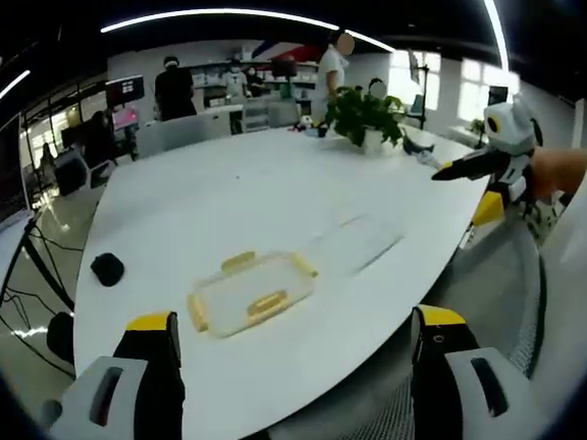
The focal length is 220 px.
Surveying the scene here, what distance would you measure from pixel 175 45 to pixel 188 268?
5189 mm

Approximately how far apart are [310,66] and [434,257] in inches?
241.50

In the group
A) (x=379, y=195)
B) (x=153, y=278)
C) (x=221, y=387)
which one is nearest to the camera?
(x=221, y=387)

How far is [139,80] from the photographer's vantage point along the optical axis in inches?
73.07

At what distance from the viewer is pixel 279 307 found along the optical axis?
0.279 m

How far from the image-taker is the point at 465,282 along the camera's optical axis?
261mm

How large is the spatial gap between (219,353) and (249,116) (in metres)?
3.060

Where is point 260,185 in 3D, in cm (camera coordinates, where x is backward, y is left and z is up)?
(-60.6, 9.4, 9.7)

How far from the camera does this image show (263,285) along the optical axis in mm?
324

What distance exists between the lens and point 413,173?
0.714m

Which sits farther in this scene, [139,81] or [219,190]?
[139,81]

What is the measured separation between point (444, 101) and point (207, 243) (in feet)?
19.844

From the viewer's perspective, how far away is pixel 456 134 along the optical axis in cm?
271.4

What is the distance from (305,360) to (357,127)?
84.1cm

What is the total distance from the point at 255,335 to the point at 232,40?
5.589m

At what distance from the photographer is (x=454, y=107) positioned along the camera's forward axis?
369.0 centimetres

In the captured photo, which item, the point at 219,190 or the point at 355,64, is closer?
the point at 219,190

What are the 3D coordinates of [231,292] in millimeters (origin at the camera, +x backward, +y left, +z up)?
(-310, 95, -112)

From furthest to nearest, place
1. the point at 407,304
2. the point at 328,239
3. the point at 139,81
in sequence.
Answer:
the point at 139,81
the point at 328,239
the point at 407,304

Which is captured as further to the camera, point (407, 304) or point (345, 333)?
point (407, 304)

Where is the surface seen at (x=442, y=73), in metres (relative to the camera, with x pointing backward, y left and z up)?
(-3.535, -3.803, 3.676)

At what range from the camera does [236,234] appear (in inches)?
16.81

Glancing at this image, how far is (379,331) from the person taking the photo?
0.253m
